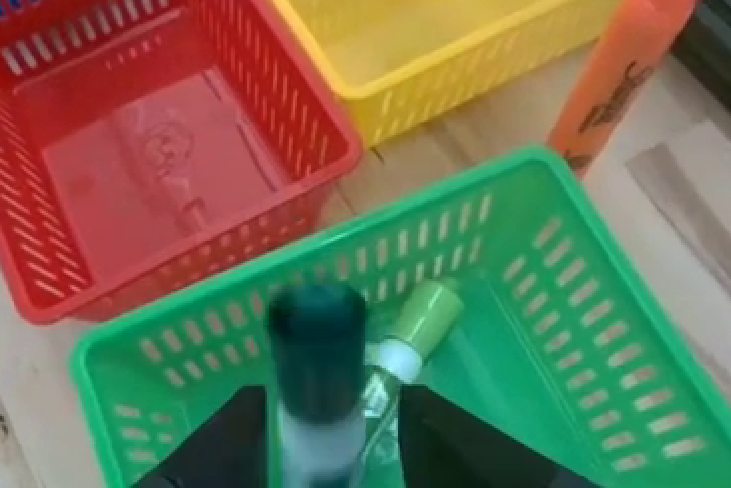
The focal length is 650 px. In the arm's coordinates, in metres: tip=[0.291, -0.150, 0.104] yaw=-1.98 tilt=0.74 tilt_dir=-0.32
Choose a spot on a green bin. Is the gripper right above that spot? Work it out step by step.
Green bin: pixel (568, 351)
Where the gripper would land: (331, 476)
Gap right in the picture ≈ 0.076 m
Gap up in the picture ≈ 0.035 m
Picture right, in the arm's axes = (cos(yaw), sin(yaw)) = (cos(-1.98), sin(-1.98)) = (-0.398, -0.917)
Picture up, in the arm's axes = (-sin(yaw), cos(yaw)) = (0.917, -0.398)
Move = gap right · picture right + gap up · picture up = 0.076 · (-0.398, -0.917) + 0.035 · (0.917, -0.398) = (0.002, -0.084) m
Target = tip + move = (0.291, -0.150) + (0.002, -0.084) = (0.293, -0.234) m
Length of the move = √(0.002² + (-0.084)²) = 0.084 m
Lined up (within 0.02 m)? 0.084 ≥ 0.02, so no
